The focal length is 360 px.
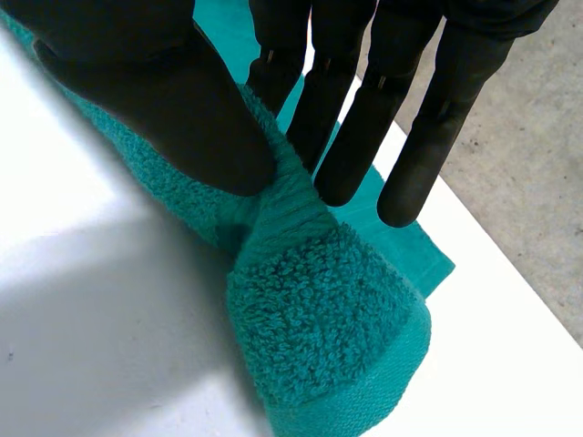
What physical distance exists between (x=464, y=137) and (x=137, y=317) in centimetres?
61.3

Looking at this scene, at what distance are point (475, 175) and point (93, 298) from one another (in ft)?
2.039

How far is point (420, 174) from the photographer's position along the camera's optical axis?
12.1cm

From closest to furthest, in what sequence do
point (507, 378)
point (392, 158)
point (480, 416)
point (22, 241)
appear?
point (22, 241) → point (480, 416) → point (507, 378) → point (392, 158)

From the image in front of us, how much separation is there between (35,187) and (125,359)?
0.080 meters

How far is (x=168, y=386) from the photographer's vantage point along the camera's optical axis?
5.23 inches

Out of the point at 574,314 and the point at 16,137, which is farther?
the point at 574,314

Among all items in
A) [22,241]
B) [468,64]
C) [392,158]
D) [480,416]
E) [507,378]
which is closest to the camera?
[468,64]

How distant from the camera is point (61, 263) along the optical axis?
0.135 meters

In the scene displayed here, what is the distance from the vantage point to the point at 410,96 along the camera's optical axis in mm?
646

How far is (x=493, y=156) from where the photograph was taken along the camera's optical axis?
23.11 inches

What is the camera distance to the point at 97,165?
173 millimetres

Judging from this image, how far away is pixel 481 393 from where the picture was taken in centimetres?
27.0

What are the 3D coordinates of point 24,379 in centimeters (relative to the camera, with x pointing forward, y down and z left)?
(10.8, 5.0, 8.0)

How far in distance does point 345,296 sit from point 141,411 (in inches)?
3.24

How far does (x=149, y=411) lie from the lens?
0.124 meters

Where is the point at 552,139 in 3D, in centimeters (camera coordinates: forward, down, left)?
(53.8, -11.5, -40.0)

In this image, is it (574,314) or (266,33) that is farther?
(574,314)

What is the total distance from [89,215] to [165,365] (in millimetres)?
72

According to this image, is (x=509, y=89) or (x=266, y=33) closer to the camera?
(x=266, y=33)

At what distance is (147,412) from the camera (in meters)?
0.123

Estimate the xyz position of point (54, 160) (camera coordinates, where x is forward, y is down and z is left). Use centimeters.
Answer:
(16.0, -2.5, 10.5)

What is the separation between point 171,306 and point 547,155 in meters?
0.609
